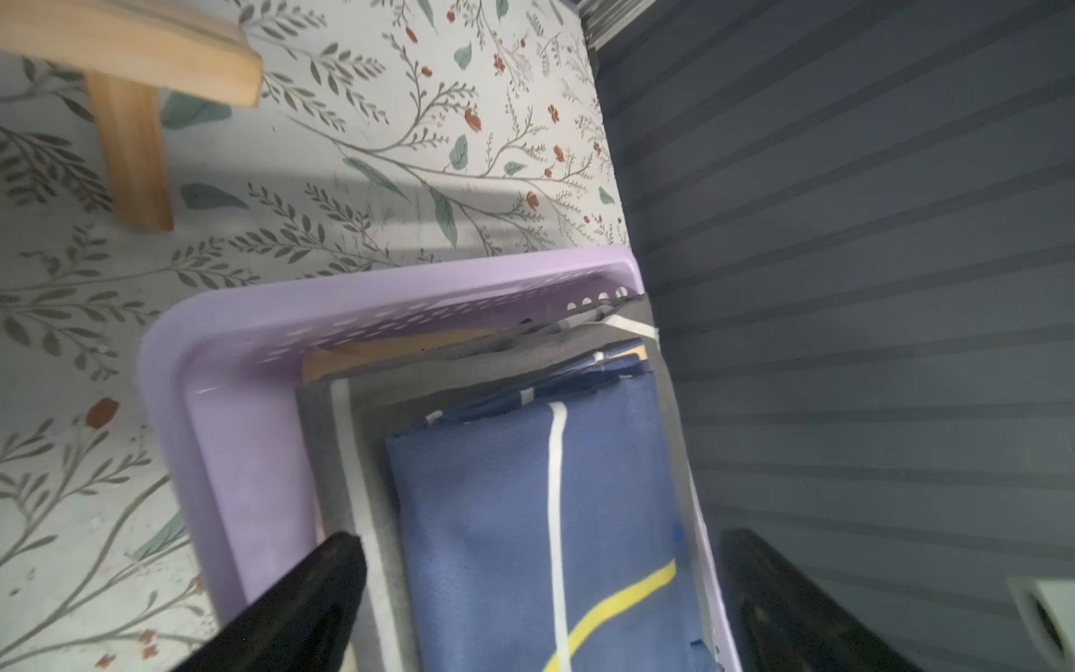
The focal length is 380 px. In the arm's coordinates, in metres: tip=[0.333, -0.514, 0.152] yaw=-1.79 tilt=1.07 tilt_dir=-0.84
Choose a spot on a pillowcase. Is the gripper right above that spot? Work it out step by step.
Pillowcase: at (494, 494)
Spot straight below the gripper: (439, 529)
Gap right in the picture ~ 0.021 m
Gap up in the picture ~ 0.010 m
Picture right, in the arm's axes = (cos(yaw), sin(yaw)) = (cos(-1.79), sin(-1.79)) = (-0.217, -0.976)
Picture up, in the arm's axes = (-sin(yaw), cos(yaw)) = (0.976, -0.217)
Move = gap right * picture right + gap up * picture up = 0.021 * (-0.217, -0.976) + 0.010 * (0.976, -0.217) = (0.005, -0.023) m
New position = tip + move = (0.333, -0.514) + (0.005, -0.023) = (0.338, -0.537) m
Distance to move = sqrt(0.005**2 + (-0.023)**2) = 0.024 m
Lined up (within 0.02 m)? 0.024 >= 0.02, so no
